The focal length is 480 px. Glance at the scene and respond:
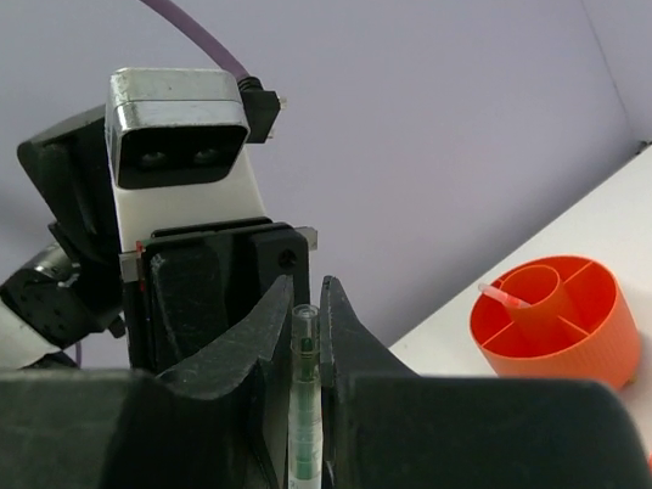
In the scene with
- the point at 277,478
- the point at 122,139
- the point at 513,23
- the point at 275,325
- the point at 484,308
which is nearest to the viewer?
the point at 277,478

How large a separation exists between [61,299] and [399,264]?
0.559 m

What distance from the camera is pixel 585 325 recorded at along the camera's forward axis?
48.2cm

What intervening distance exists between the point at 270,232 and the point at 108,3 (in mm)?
523

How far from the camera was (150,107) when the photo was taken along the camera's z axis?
145 mm

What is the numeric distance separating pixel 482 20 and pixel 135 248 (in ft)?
2.252

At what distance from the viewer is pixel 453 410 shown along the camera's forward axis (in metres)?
0.033

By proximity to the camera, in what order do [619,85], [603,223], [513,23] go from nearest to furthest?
[603,223] → [513,23] → [619,85]

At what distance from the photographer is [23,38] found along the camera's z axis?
1.778ft

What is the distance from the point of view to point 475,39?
696mm

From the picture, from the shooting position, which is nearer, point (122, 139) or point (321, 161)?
point (122, 139)

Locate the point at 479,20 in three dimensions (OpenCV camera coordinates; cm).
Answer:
(22.7, -33.2, 69.0)

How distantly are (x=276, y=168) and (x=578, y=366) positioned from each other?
0.436 m

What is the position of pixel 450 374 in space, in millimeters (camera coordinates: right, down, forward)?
(154, 160, 595)

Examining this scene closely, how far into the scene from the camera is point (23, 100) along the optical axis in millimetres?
559

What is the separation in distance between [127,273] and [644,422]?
0.451 meters

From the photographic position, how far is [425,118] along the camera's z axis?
2.317ft

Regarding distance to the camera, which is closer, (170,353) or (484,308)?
(170,353)

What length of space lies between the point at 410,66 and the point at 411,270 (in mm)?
311

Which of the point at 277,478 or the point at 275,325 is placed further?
the point at 275,325

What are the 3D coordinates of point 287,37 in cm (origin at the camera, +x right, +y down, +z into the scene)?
(-5.1, -27.5, 62.2)

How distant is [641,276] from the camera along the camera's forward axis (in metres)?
0.535

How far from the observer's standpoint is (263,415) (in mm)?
63
